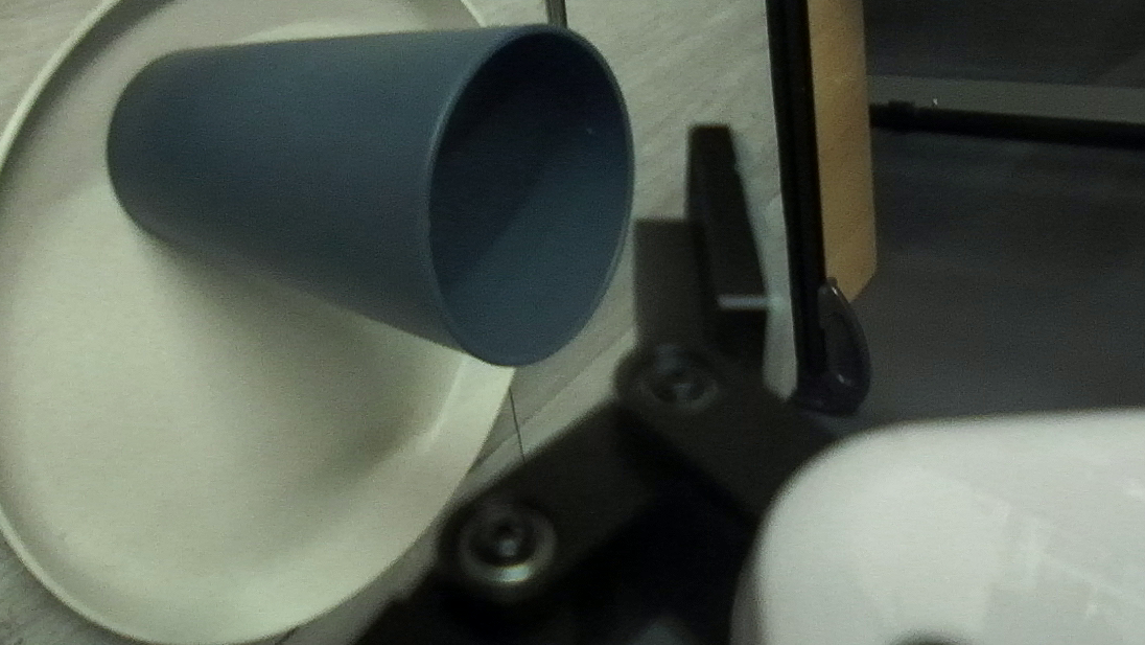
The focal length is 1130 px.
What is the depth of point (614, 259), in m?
0.323
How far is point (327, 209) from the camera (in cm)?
28.1
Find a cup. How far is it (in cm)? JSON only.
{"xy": [313, 173], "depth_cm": 28.4}
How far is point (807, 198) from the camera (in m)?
0.767
